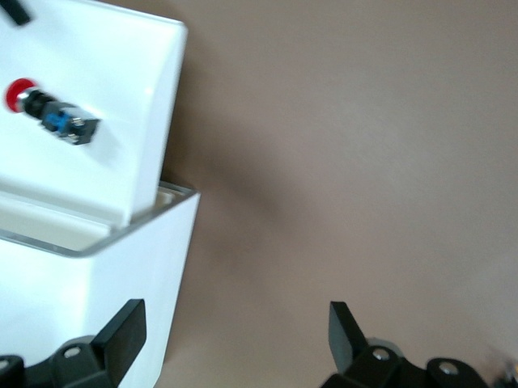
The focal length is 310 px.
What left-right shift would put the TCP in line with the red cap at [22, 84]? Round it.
left by 23 cm
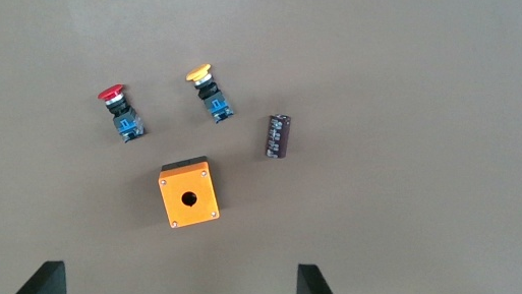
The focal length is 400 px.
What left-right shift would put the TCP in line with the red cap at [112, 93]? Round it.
left by 12 cm
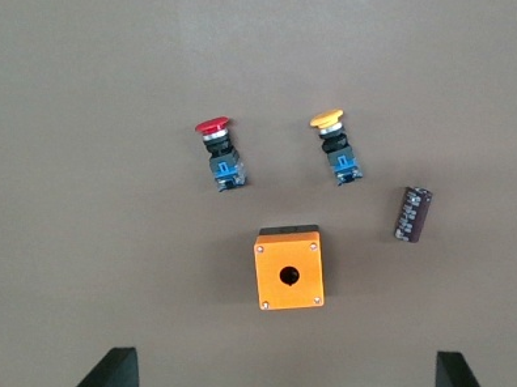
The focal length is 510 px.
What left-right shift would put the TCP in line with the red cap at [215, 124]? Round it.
left by 11 cm
